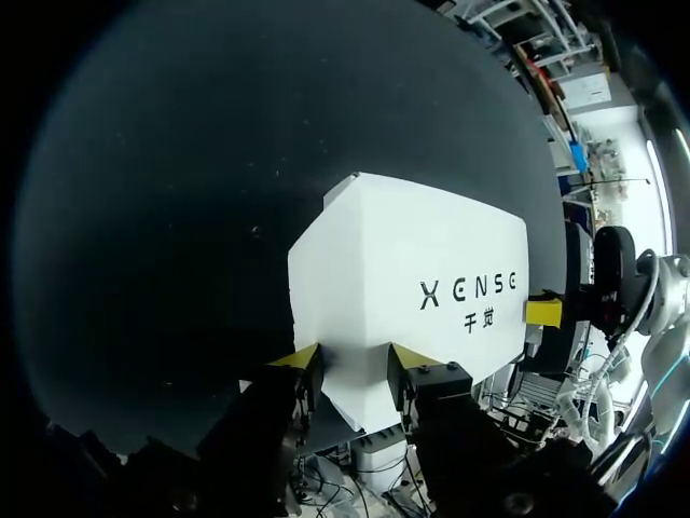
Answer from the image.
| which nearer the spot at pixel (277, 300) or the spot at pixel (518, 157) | the spot at pixel (277, 300) |
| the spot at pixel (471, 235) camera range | 146 millimeters |
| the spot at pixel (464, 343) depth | 145 millimeters |
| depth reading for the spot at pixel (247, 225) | 118 millimeters |
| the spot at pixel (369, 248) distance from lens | 111 millimeters |
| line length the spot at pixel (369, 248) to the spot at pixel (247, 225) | 70 millimeters |
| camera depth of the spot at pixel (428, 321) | 129 millimeters |
